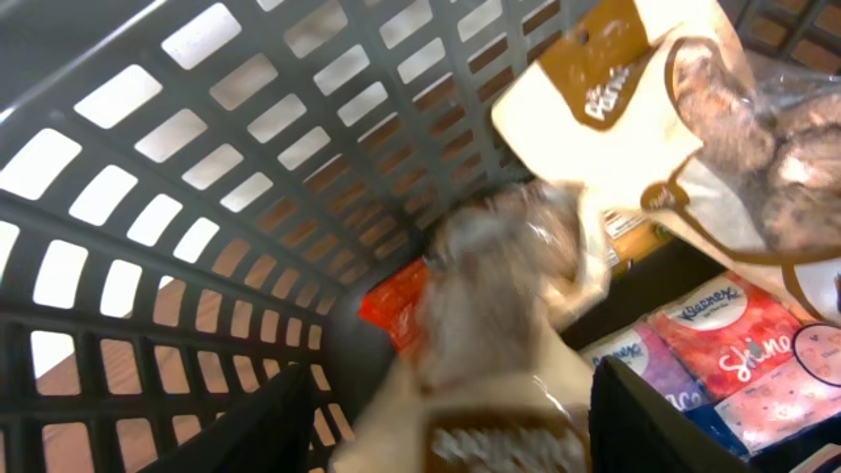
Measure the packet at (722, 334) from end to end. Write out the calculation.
Real span: about 5.1 cm
Edges: (686, 366), (768, 296)
Span in pixels = sqrt((768 - 686)^2 + (366 - 296)^2) = 108 px
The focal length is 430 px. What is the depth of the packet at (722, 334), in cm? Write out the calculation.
Depth = focal length * real span / span in pixels = 430 * 5.1 / 108 = 20.3 cm
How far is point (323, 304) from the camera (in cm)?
29.7
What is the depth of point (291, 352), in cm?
26.7
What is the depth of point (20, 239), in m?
0.146
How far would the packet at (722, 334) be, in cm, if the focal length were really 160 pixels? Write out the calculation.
Depth = focal length * real span / span in pixels = 160 * 5.1 / 108 = 7.6 cm
